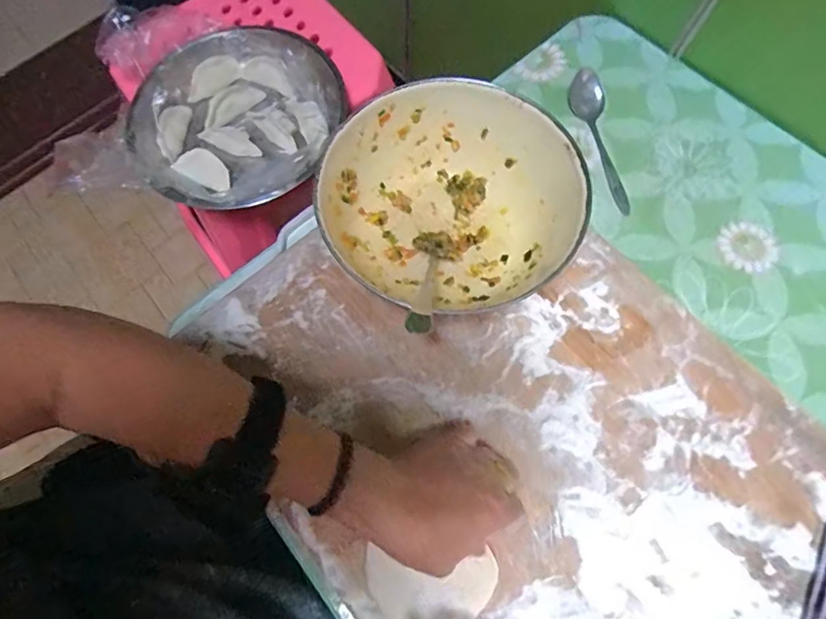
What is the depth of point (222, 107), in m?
0.55
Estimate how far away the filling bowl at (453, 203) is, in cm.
43.3
